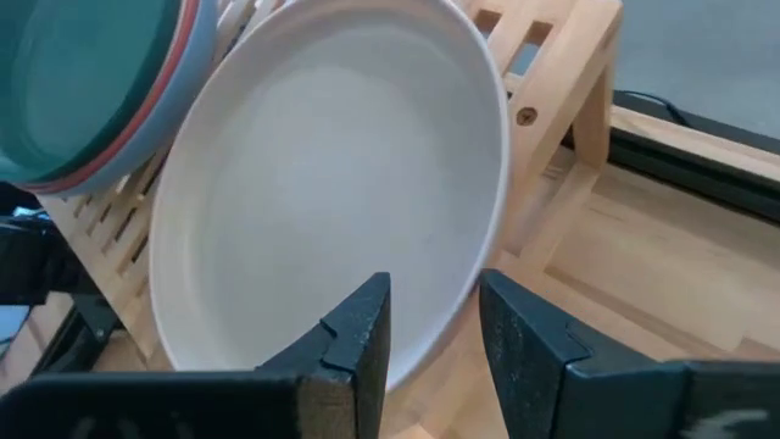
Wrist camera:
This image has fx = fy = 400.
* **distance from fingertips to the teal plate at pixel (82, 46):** 29.9cm
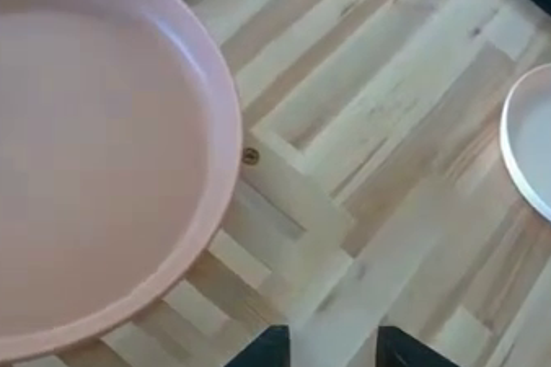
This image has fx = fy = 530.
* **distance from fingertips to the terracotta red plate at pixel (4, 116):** 18.3cm
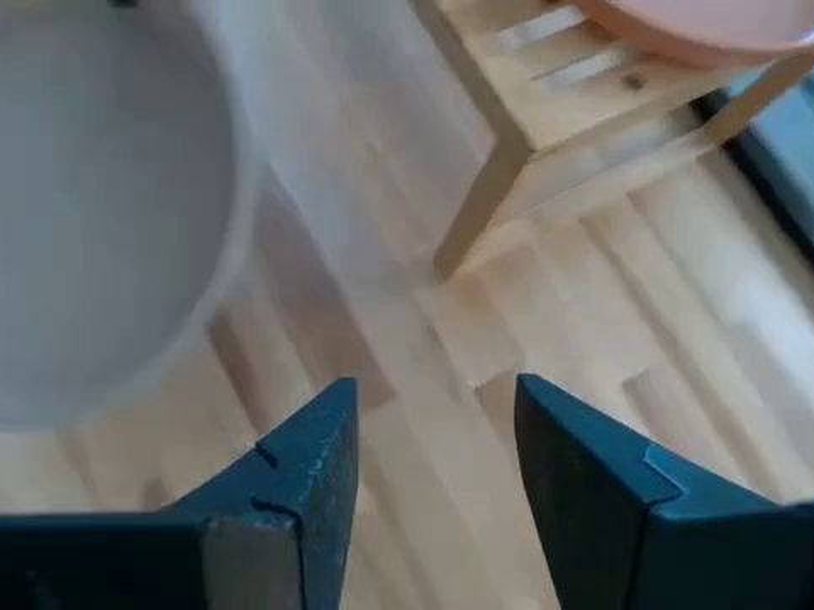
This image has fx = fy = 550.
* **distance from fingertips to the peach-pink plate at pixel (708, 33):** 21.2cm
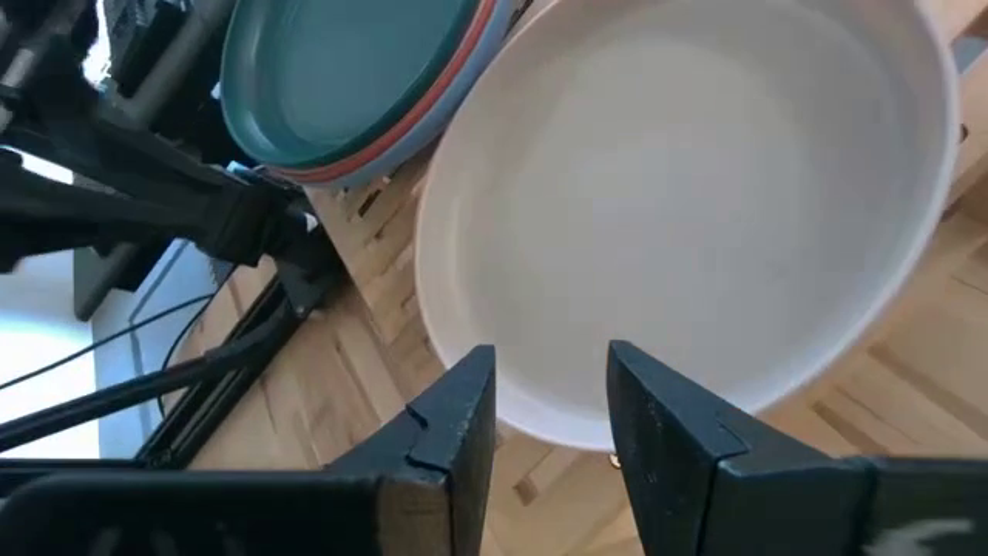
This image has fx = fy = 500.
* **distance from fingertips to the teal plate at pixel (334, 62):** 26.5cm
